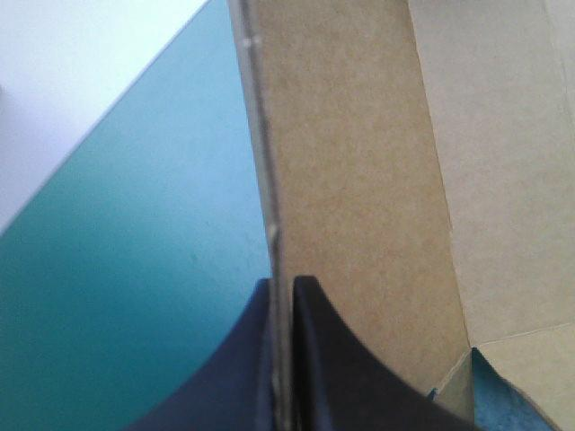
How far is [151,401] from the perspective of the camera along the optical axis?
363mm

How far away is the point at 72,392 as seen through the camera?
1.229 feet

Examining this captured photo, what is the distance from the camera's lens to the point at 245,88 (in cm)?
45.4

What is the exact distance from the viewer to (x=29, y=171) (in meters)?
0.47

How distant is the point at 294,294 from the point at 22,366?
1.266 feet

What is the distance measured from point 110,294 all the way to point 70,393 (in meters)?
0.08

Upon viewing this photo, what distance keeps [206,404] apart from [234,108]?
40.1cm

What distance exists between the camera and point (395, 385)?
0.07 meters

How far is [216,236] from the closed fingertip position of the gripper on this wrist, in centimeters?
28.9

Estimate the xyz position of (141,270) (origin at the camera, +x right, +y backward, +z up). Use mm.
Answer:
(-128, -402, -70)

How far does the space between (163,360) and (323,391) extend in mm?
341

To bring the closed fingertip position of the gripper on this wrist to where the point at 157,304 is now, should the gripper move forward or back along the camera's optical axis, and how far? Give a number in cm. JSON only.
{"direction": "forward", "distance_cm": 26.9}

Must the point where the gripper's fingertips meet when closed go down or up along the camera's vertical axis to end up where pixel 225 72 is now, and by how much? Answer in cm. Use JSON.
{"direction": "up", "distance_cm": 15.8}

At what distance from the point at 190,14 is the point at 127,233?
0.26 metres

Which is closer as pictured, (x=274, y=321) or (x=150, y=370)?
(x=274, y=321)

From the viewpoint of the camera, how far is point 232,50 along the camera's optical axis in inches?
18.53

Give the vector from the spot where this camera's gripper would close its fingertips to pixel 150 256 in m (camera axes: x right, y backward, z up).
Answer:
(-0.123, -0.285, -0.026)

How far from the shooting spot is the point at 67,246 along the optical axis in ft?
1.38

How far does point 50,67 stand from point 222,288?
1.106 ft

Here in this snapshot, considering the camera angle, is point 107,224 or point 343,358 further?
point 107,224

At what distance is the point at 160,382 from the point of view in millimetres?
367

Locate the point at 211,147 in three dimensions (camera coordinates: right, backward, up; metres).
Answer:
(-0.071, -0.434, 0.045)

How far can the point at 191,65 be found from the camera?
0.47 metres

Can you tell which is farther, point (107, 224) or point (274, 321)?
point (107, 224)

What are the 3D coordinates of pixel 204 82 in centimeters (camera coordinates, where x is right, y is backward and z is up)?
(-8.2, -46.2, 11.6)
